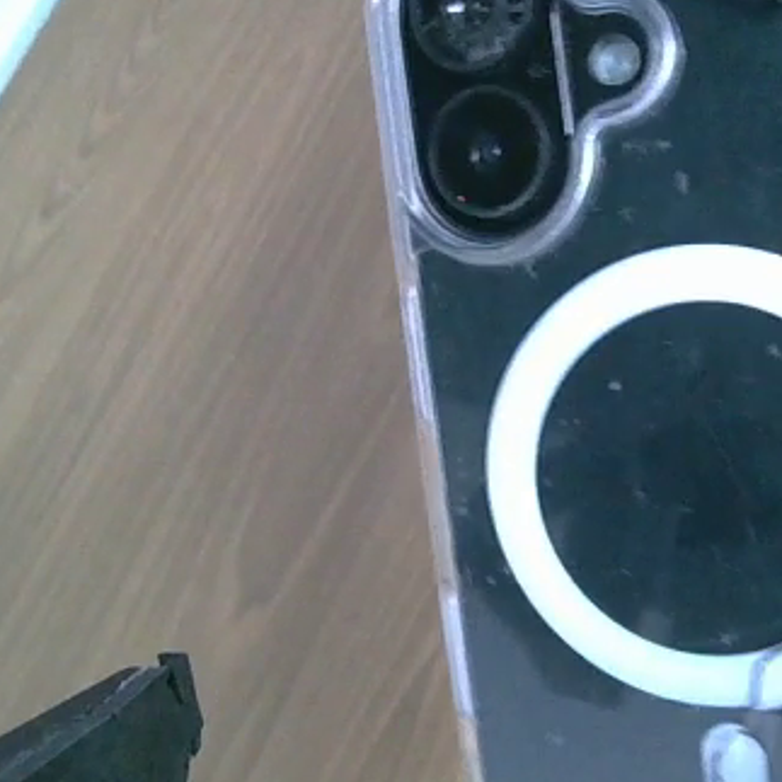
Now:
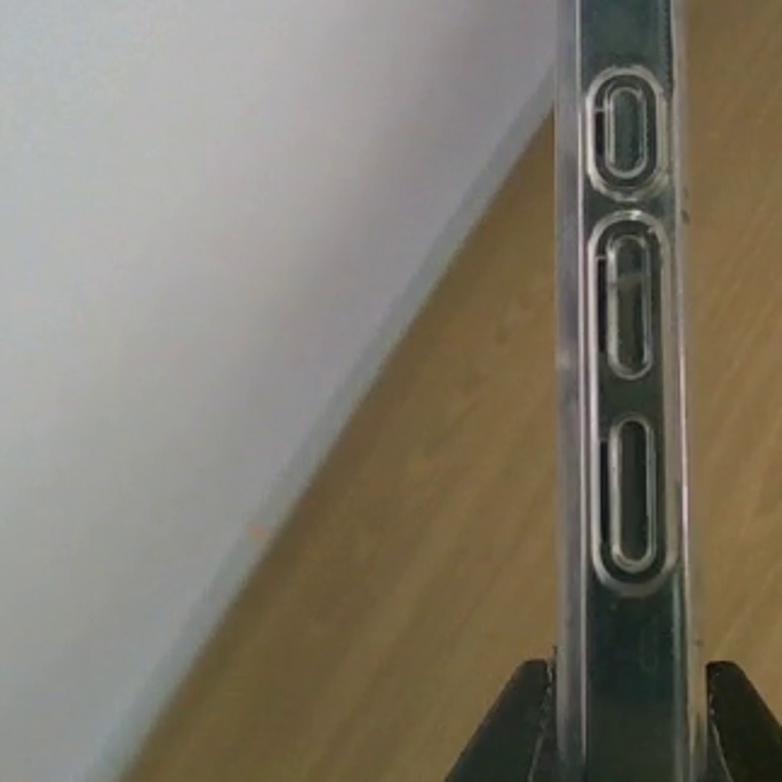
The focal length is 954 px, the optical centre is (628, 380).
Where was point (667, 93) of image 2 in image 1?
moved
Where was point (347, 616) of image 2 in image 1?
out of view
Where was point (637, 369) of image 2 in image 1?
moved
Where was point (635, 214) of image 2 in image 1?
moved
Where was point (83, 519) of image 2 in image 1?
out of view
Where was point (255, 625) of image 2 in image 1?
out of view
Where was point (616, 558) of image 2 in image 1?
moved
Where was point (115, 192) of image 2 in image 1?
out of view
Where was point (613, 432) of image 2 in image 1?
moved
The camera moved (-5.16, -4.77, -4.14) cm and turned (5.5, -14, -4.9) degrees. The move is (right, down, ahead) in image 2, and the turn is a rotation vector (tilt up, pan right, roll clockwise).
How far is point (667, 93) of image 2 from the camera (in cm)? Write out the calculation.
Same point in image 1: it moved, so can't triangulate
Depth by eye ~ 7.8 cm
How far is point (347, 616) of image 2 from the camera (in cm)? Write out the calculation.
Same point in image 1: out of view, so can't triangulate
Depth by eye ~ 45.2 cm
